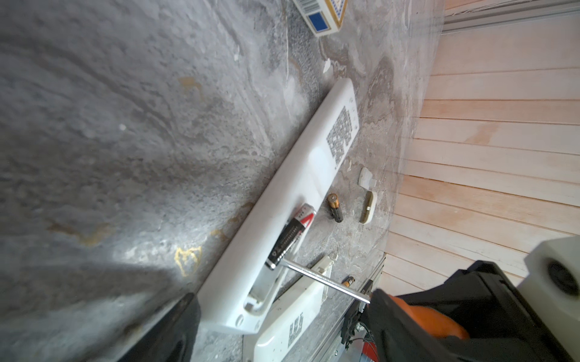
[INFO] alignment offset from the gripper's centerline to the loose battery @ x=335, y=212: 0.059 m to the right; 0.037 m down
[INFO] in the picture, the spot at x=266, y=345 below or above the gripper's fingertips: below
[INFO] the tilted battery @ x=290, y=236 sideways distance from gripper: 0.005 m to the right
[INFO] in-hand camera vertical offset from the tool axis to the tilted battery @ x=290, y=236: 0.007 m up
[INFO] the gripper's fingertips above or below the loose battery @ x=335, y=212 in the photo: below
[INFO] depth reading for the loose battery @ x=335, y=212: 0.224 m
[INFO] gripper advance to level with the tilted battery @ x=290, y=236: 0.036 m
